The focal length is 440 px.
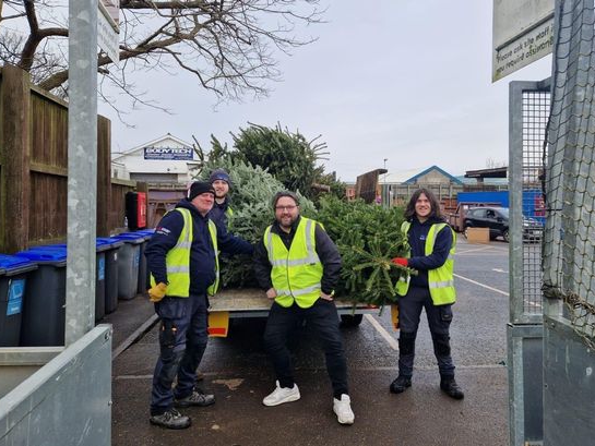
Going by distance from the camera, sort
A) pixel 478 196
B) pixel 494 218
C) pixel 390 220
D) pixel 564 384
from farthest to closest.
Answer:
pixel 478 196
pixel 494 218
pixel 390 220
pixel 564 384

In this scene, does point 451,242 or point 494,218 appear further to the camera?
point 494,218

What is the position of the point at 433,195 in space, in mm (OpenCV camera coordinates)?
(1357, -271, 4305)

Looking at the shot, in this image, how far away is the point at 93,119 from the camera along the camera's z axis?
1794mm

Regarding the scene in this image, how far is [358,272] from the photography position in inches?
156

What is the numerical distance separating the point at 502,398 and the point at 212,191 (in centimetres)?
325

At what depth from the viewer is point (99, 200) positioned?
26.7 feet

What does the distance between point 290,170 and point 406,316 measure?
3665mm

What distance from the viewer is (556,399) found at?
180 centimetres

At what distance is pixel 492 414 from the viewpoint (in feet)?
12.1

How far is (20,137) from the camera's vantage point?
17.6 feet

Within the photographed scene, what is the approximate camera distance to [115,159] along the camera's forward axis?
39623 millimetres

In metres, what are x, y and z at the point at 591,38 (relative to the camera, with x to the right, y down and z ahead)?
(1.21, -0.76, 1.77)

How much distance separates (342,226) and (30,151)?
14.2ft

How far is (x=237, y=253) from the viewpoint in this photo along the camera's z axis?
444 centimetres

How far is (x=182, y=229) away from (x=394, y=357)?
3075mm

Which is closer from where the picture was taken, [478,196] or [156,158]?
[478,196]

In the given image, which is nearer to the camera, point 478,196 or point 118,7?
point 118,7

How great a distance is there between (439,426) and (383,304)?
1.10 m

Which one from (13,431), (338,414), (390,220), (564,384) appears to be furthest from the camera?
(390,220)

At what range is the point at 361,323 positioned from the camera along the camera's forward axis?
682 centimetres

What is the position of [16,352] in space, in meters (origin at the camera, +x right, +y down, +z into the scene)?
(-1.20, 0.56, 1.89)

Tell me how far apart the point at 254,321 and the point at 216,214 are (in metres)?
2.53
